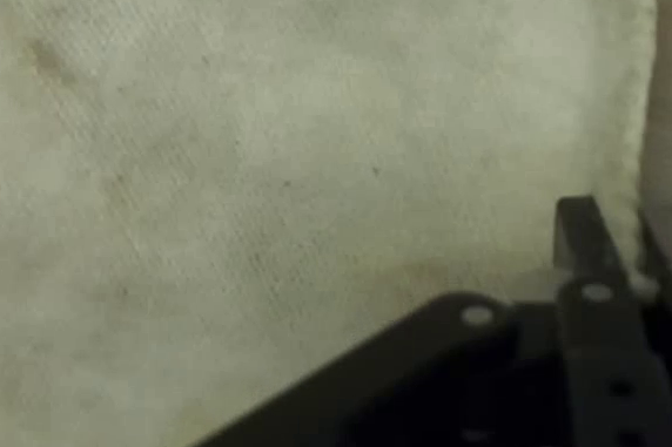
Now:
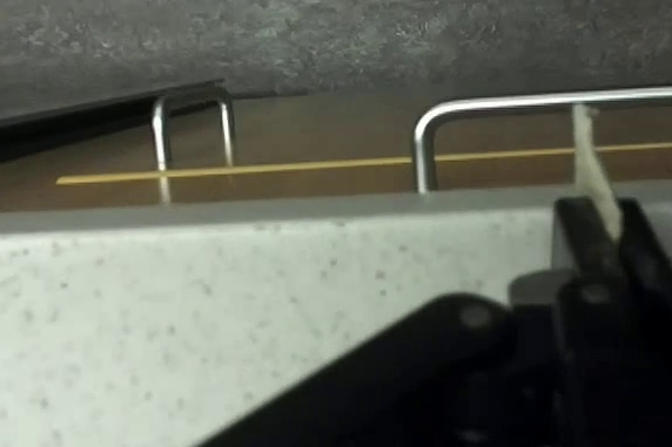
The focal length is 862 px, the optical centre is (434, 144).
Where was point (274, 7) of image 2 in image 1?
out of view
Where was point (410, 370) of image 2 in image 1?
on the gripper
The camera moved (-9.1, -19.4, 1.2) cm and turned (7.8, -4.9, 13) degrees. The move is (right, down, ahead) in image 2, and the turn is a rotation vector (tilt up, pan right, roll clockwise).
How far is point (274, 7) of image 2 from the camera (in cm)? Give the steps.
Match in image 1: out of view, so can't triangulate
Depth ≈ 106.7 cm
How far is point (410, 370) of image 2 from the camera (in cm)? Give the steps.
Match in image 1: it moves with the camera, so can't triangulate
Depth ≈ 10.8 cm
